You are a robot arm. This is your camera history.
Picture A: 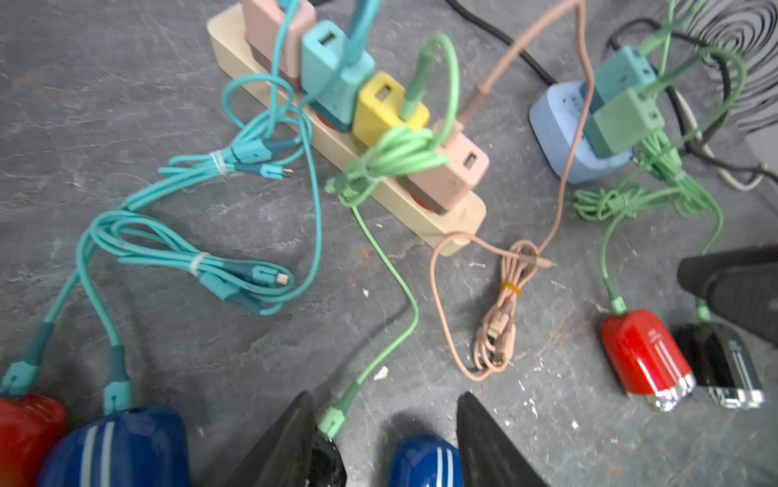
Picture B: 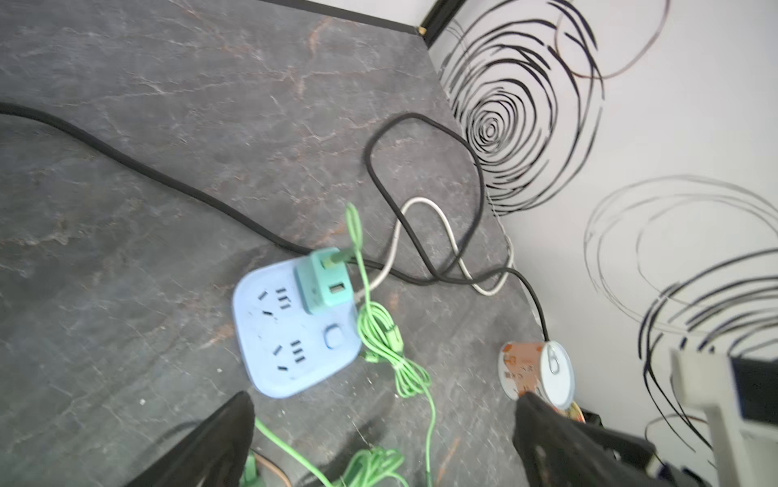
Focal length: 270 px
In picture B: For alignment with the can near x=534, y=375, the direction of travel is right.
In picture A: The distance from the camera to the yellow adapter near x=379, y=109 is six inches.
